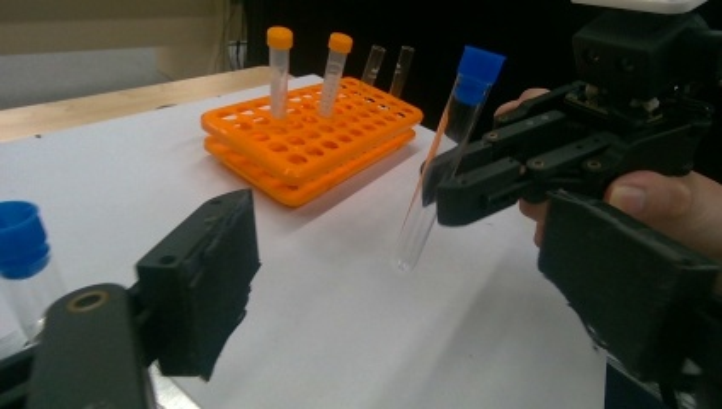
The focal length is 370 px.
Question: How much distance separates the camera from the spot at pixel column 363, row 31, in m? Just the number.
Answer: 1.21

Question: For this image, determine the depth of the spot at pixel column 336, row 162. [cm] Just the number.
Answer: 34

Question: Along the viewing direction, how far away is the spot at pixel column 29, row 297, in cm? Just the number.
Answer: 12

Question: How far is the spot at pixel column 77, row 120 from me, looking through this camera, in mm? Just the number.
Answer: 404

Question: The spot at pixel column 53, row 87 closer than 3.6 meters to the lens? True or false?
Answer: true

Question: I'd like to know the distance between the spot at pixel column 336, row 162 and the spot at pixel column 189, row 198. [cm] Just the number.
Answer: 13

